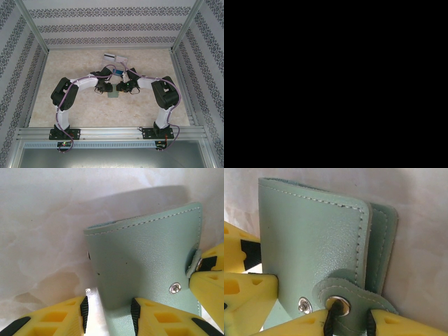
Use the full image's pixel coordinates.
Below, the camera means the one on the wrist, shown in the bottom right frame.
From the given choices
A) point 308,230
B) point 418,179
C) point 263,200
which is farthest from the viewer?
point 263,200

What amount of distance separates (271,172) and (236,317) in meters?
0.086

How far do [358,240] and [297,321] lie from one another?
36mm

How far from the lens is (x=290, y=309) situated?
11.6 cm

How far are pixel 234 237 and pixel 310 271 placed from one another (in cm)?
6.6

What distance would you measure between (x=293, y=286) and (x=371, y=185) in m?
0.060

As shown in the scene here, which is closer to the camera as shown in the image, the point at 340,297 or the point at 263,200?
the point at 340,297

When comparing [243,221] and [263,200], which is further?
[243,221]

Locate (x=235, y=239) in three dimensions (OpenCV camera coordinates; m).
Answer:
(-0.060, -0.008, 0.136)

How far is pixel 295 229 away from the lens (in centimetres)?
9.9

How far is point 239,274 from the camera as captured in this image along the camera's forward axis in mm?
110

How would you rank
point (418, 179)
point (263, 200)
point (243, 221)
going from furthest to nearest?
point (243, 221), point (263, 200), point (418, 179)

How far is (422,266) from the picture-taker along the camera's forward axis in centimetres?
7.9

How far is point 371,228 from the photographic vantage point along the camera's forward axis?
0.084 m

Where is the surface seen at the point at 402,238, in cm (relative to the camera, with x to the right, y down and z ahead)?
(2.5, -0.5, 8.2)

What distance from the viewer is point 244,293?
10.1cm

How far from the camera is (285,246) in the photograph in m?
0.108

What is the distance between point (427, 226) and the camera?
7.4 centimetres

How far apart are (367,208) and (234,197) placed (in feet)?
0.469

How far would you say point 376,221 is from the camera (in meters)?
0.083

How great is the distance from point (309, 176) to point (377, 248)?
0.054 m

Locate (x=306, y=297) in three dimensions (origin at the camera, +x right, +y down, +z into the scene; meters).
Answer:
(-0.013, 0.021, 0.103)

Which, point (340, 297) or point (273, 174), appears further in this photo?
point (273, 174)
